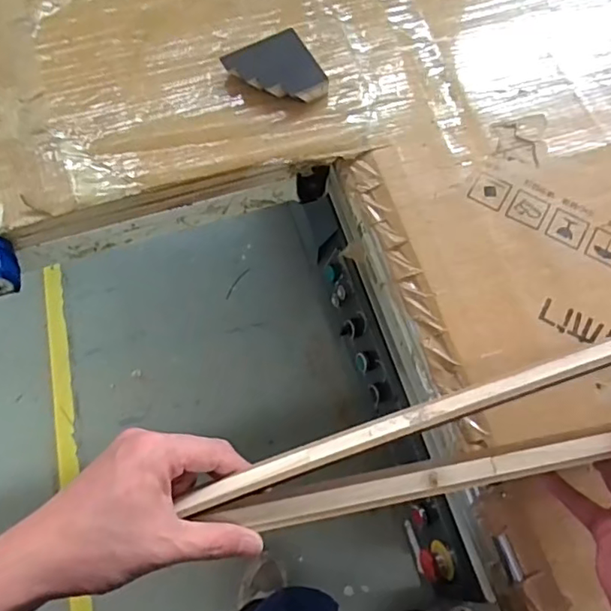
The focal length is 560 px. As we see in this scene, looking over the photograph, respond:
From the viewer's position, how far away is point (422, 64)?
630 mm

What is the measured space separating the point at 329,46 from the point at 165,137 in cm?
21.7

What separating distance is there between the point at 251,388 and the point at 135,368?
0.304 metres

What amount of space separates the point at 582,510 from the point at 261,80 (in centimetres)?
50.7

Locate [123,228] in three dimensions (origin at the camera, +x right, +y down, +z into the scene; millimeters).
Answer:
(-205, -87, 630)

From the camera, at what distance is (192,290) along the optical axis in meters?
1.507

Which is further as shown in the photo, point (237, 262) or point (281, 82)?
point (237, 262)

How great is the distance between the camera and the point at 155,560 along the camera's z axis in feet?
1.058

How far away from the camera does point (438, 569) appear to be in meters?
0.737

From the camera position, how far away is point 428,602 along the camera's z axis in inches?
48.07

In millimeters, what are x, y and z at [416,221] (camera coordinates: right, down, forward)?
(112, -84, 565)

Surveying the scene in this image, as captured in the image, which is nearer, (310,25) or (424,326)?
(424,326)

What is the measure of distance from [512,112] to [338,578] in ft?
3.485

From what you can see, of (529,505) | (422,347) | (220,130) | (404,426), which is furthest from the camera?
(220,130)

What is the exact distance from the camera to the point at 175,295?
149.6 centimetres

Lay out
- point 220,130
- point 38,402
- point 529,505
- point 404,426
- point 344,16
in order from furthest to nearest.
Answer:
point 38,402 > point 344,16 > point 220,130 > point 529,505 > point 404,426

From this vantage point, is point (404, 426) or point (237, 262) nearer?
point (404, 426)

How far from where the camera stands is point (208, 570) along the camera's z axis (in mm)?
1163

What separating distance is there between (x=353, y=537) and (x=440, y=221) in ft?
3.126

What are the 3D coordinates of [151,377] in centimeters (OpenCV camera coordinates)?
(-39.7, 18.6, 145.0)

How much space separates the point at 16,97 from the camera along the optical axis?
0.614 metres

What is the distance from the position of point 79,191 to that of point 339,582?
105.5 centimetres

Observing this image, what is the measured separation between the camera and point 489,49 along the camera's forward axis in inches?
25.19
